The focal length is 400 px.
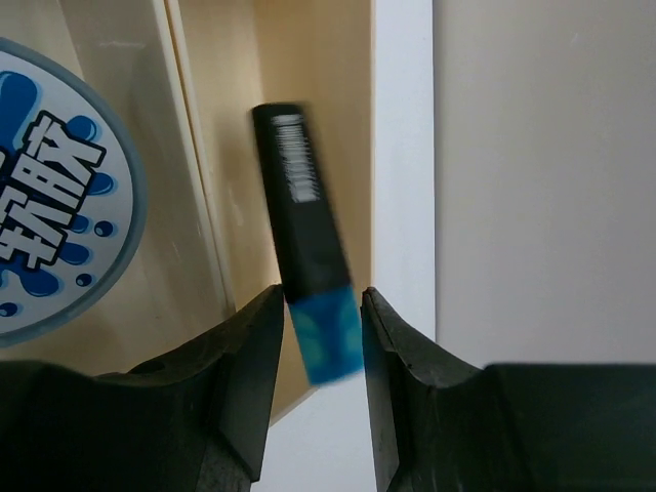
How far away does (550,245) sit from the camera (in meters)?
0.287

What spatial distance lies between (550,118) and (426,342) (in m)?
0.218

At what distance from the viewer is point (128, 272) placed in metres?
0.173

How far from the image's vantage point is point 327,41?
0.510 feet

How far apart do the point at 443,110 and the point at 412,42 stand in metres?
0.059

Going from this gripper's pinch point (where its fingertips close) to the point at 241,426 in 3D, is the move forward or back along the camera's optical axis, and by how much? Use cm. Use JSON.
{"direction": "back", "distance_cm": 6.1}

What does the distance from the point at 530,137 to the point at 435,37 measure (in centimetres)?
9.7

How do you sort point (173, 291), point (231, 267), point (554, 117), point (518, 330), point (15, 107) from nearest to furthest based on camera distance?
point (15, 107)
point (173, 291)
point (231, 267)
point (554, 117)
point (518, 330)

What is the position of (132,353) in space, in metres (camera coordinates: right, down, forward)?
(-0.095, 0.051, 0.185)

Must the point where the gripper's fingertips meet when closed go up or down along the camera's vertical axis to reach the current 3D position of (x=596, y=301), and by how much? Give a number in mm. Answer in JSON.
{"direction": "down", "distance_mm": 22}

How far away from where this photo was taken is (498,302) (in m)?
0.348

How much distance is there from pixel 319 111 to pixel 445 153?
173mm

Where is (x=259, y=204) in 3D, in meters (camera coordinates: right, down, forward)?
(-0.041, -0.020, 0.212)

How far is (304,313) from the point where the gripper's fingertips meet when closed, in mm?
13

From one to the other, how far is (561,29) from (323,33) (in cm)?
15.2

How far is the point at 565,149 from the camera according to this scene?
0.250 m

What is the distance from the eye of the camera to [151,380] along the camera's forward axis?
6.2 cm

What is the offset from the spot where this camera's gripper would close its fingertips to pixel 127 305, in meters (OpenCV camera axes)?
(-0.087, 0.009, 0.028)

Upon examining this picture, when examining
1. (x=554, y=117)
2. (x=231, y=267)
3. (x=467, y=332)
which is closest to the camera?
(x=231, y=267)

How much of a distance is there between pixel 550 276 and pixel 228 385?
0.935ft

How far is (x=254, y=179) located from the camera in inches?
8.09

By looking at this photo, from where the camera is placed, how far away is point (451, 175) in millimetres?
324

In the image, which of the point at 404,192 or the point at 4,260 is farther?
the point at 404,192

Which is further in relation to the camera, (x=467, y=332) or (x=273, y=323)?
(x=467, y=332)

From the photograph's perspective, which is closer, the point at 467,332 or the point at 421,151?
the point at 421,151

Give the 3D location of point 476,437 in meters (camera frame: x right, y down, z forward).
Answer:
(0.013, 0.018, 0.037)

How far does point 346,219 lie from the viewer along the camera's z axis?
0.185 m
